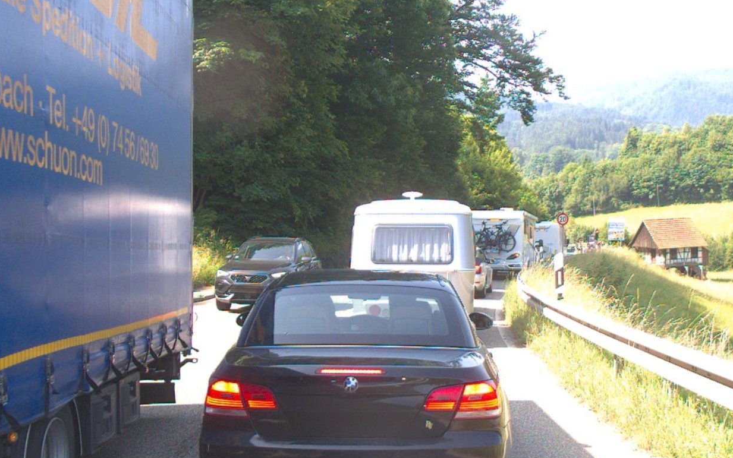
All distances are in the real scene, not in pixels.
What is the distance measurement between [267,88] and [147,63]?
27.4 m

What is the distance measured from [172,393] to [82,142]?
4142mm

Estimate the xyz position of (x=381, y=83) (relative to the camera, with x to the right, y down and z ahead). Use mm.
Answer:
(677, -6051, 41986)

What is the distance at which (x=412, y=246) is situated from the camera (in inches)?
582

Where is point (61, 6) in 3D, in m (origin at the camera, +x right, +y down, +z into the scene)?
(-1.60, -1.11, 5.09)

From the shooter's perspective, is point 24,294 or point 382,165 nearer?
point 24,294

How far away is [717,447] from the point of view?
6.16 metres

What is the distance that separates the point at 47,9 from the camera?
4910 mm

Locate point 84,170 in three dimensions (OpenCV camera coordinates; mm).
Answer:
(-1630, -323, 5602)

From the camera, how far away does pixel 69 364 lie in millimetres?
5176

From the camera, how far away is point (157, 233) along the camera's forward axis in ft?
24.1

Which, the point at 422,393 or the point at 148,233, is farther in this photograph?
the point at 148,233

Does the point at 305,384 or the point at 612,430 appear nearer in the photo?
the point at 305,384

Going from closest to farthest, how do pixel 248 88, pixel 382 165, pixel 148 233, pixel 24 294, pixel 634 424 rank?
pixel 24 294 < pixel 148 233 < pixel 634 424 < pixel 248 88 < pixel 382 165

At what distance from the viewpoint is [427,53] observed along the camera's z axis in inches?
1826

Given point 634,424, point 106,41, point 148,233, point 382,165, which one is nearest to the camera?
point 106,41

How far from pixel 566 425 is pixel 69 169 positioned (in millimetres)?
4863

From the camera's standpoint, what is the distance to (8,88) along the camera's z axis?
4399 millimetres

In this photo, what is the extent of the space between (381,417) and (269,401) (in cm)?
56

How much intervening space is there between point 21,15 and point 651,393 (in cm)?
562

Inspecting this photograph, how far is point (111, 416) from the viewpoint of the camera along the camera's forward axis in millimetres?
6403

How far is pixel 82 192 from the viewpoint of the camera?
218 inches

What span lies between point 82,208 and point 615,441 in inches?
178
